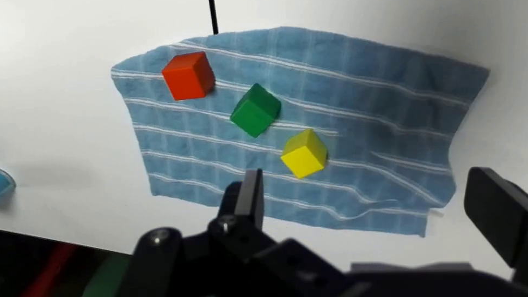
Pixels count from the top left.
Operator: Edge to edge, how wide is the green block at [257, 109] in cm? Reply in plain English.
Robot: Close to 5.5 cm.
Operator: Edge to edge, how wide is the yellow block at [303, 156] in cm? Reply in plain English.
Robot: Close to 6.5 cm.
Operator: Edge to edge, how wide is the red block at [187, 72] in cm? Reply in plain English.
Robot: Close to 6.7 cm.
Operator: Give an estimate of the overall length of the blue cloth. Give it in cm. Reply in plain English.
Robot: close to 53.1 cm
